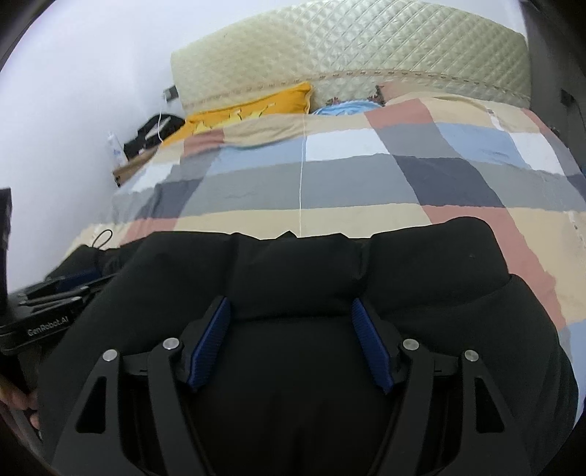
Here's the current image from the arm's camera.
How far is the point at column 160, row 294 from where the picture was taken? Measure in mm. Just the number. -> 113
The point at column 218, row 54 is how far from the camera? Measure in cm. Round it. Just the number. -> 72
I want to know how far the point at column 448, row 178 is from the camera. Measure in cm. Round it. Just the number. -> 33
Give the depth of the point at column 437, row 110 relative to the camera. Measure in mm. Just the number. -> 448
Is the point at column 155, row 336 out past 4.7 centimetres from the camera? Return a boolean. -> True
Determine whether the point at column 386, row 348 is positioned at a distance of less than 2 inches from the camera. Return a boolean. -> False
